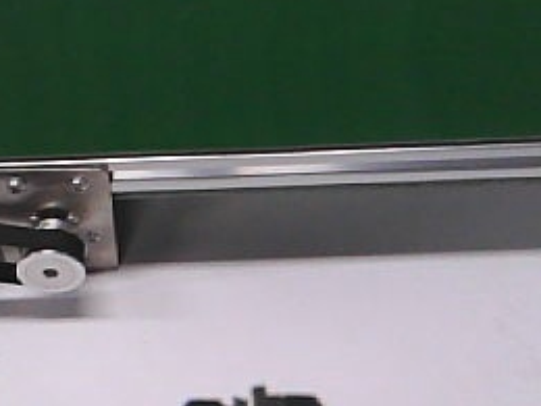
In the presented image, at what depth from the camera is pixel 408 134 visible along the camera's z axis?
0.410 metres

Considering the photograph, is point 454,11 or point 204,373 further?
point 454,11

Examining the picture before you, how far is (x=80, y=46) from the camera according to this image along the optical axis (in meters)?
0.439

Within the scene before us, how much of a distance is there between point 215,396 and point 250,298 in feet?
0.167

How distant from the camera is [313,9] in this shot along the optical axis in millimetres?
456

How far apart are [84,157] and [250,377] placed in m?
0.113

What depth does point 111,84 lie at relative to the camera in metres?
0.425

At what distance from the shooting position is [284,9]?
1.497 ft

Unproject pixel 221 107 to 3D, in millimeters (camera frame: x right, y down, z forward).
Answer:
(-20, -39, 418)

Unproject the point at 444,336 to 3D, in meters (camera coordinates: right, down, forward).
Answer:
(0.074, 0.057, 0.434)

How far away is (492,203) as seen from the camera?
48.0cm

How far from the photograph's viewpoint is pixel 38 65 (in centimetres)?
43.1

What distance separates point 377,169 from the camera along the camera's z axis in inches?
16.16

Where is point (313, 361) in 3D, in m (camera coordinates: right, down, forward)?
(0.018, 0.066, 0.425)

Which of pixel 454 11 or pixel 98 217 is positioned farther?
pixel 454 11

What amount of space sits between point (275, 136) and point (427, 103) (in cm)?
6.5

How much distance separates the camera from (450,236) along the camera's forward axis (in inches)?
18.41

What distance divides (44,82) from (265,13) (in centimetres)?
10.2

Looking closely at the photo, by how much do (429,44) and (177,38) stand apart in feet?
0.356

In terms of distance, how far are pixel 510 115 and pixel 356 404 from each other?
0.133 metres
